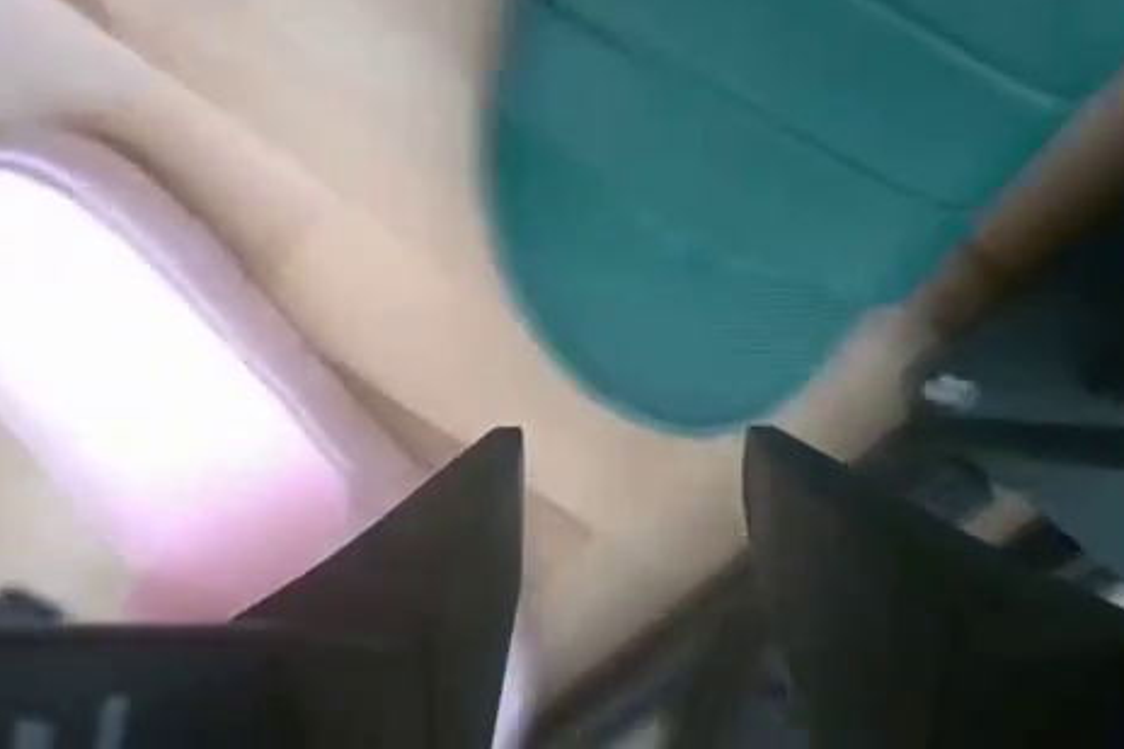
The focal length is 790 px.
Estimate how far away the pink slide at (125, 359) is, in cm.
21.1
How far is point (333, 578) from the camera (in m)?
0.064
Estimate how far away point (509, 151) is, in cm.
18.0
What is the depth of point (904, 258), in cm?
17.1
